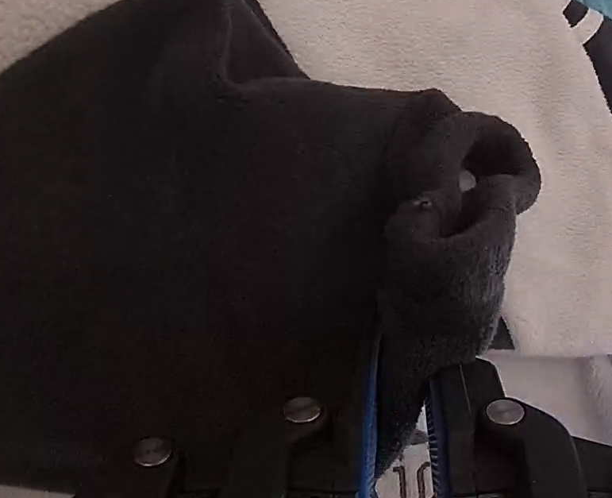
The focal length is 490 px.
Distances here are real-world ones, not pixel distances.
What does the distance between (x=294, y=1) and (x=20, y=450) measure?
5.82 inches

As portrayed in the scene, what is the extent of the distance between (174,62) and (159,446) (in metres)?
0.086

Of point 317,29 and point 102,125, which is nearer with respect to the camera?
point 102,125

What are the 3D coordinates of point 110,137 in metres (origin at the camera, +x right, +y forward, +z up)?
(-0.048, 0.109, 0.025)

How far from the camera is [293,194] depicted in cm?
11.8

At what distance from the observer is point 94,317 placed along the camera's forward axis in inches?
4.17

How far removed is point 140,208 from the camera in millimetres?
112

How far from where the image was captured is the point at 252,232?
0.388 ft

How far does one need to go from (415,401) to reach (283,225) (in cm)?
5.2

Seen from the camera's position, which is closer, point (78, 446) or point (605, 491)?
point (605, 491)

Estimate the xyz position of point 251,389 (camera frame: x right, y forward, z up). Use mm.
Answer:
(-14, 118, -35)

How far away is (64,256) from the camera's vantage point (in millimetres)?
105

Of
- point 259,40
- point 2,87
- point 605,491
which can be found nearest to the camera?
point 605,491

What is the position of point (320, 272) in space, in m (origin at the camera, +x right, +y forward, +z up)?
(0.003, 0.119, -0.006)

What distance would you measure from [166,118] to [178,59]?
1.5 cm

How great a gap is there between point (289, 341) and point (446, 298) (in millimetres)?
43

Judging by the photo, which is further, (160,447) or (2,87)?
(2,87)

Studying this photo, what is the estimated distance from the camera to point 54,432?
0.103 m

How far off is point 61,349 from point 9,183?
4.0cm

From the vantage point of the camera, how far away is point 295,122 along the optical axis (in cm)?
11.7

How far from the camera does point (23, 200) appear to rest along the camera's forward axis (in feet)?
0.333

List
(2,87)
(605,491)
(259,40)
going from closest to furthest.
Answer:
(605,491) < (2,87) < (259,40)

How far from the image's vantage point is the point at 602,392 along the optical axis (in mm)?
171
